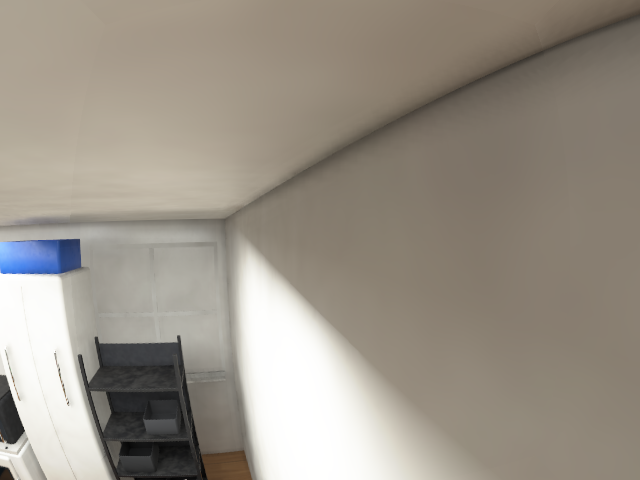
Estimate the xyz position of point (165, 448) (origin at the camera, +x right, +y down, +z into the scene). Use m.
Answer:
(-1.232, 1.663, 1.949)

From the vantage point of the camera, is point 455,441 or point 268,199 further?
point 268,199

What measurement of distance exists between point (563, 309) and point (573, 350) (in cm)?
2.5

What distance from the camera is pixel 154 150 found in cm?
38.0

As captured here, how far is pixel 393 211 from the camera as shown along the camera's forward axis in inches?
12.42

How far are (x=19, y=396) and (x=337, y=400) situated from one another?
242.4 centimetres

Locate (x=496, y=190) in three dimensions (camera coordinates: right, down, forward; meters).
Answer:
(0.120, -0.034, 0.192)

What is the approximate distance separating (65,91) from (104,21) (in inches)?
4.08

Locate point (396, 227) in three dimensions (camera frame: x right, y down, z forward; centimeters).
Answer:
(7.6, -1.2, 31.1)

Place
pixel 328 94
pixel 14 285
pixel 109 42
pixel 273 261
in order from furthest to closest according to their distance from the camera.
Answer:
pixel 14 285 → pixel 273 261 → pixel 328 94 → pixel 109 42

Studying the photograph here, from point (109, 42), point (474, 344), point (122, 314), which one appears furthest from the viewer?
point (122, 314)

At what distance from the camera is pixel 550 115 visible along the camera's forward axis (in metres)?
0.144

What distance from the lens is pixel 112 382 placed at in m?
1.618

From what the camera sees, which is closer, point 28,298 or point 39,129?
point 39,129

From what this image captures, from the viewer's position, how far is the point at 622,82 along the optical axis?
0.095 m

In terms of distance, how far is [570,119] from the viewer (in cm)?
13.2

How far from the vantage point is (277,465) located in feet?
3.413

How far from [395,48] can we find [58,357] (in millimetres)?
2357

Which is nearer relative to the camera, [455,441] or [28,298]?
[455,441]

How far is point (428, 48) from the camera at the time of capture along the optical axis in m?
0.163

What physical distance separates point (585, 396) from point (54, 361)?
95.50 inches

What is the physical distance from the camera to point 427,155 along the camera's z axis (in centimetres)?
26.0

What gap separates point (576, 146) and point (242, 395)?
260.7cm
